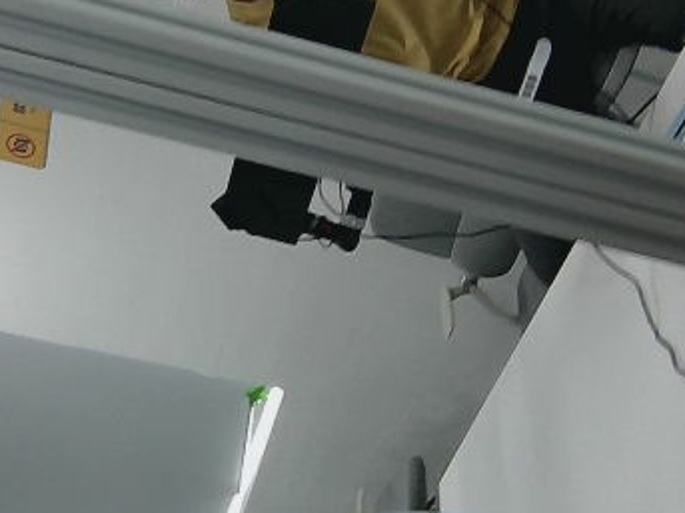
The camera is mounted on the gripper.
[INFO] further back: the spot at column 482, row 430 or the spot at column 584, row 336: the spot at column 482, row 430
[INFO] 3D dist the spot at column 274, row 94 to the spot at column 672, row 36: 0.98m
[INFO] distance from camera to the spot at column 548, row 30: 1.53m
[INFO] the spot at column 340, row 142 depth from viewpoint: 0.47m
